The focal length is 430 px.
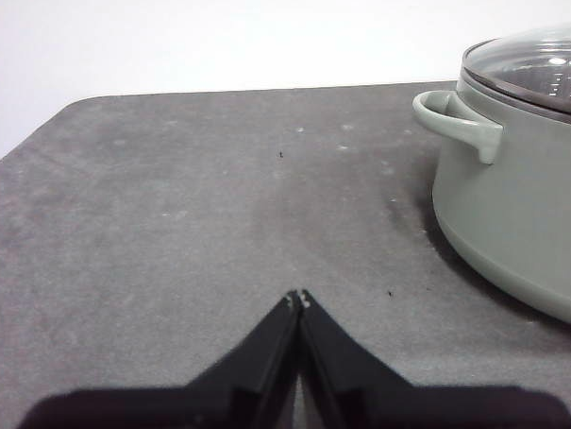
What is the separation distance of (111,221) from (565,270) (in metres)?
0.35

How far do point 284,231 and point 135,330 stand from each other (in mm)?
146

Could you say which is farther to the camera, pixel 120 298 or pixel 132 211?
pixel 132 211

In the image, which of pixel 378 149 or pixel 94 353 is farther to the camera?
pixel 378 149

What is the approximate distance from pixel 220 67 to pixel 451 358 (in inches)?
24.53

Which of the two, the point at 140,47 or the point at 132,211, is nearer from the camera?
the point at 132,211

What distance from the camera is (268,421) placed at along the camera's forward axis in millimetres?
83

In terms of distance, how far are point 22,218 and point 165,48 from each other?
0.41 m

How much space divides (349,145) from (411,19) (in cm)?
32.1

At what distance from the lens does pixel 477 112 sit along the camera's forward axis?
26.3 cm

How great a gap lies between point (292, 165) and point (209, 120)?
200mm

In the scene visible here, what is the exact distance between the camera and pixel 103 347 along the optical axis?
272 millimetres

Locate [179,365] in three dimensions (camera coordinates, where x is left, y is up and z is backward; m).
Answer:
(0.063, -0.090, -0.257)

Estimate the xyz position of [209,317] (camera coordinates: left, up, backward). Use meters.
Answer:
(0.051, -0.069, -0.289)

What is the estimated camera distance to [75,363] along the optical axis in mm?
263

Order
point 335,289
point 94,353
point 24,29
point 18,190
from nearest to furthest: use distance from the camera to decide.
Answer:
1. point 94,353
2. point 335,289
3. point 18,190
4. point 24,29

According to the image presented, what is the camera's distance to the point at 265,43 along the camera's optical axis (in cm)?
71.9

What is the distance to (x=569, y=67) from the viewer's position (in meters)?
0.35

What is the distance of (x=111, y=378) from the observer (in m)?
0.25

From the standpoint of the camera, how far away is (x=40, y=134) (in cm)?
60.4

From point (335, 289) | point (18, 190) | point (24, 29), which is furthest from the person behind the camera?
point (24, 29)

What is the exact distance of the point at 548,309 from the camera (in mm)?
256

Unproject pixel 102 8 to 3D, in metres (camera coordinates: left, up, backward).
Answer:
(0.284, 0.319, -0.680)
